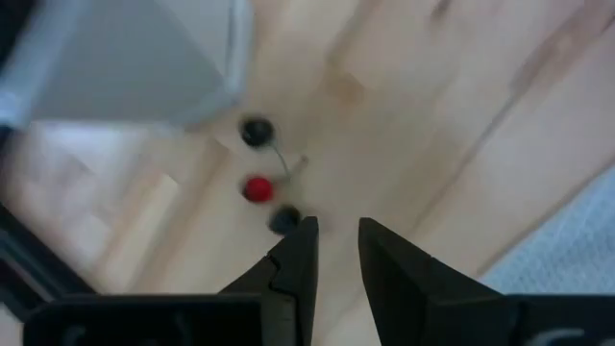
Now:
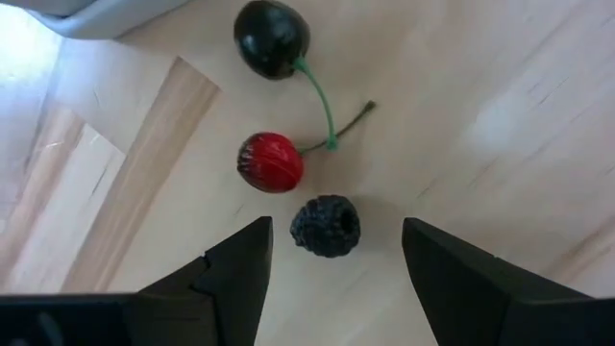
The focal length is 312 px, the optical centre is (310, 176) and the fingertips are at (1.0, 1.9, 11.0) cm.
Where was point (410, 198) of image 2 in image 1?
[329, 204]
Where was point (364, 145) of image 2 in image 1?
[304, 179]
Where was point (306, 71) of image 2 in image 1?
[273, 146]
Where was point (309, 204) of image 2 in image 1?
[278, 213]
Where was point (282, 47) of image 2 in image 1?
[261, 137]
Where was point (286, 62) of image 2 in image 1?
[263, 143]
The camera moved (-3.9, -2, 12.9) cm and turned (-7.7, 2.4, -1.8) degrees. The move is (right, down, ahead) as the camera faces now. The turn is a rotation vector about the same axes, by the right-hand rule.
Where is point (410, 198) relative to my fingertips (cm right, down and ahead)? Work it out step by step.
Same point in image 1: (329, 204)
Lens distortion: small
Corrected for the turn = (329, 204) rotated by (7.7, -2.4, 1.8) degrees = (316, 162)
Shift in x = 316 - 410 = -94 px
Pixels from centre = 316 - 310 = 6 px
Depth = (focal length × move right - pixels from centre × move ahead) / shift = (312 × (-3.9) - 6 × 12.9) / (-94) = (-1216.8 - 77.4) / (-94) = -1294.2 / (-94) = 13.8 cm
Right of the camera = (x - centre x) × depth / focal length = (410 - 310) × 13.8 / 312 = 4.4 cm
Down from the camera = (y - centre y) × depth / focal length = (198 - 176) × 13.8 / 312 = 1.0 cm
From the fingertips = (right, down, depth) - fingertips = (4.4, 1.0, 13.8) - (1.0, 1.9, 11.0) = (3.4, -0.9, 2.8) cm
If I closed now, would that point be between the fingertips? no
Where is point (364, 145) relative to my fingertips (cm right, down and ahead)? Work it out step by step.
Same point in image 1: (304, 179)
Lens distortion: small
Corrected for the turn = (304, 179) rotated by (7.7, -2.4, 1.8) degrees = (291, 136)
Shift in x = 291 - 364 = -73 px
Pixels from centre = 291 - 310 = -19 px
Depth = (focal length × move right - pixels from centre × move ahead) / shift = (312 × (-3.9) - (-19) × 12.9) / (-73) = (-1216.8 - (-245.1)) / (-73) = -971.7 / (-73) = 13.3 cm
Right of the camera = (x - centre x) × depth / focal length = (364 - 310) × 13.3 / 312 = 2.3 cm
Down from the camera = (y - centre y) × depth / focal length = (145 - 176) × 13.3 / 312 = -1.3 cm
From the fingertips = (right, down, depth) - fingertips = (2.3, -1.3, 13.3) - (1.0, 1.9, 11.0) = (1.3, -3.2, 2.3) cm
If I closed now, would that point be between the fingertips? no
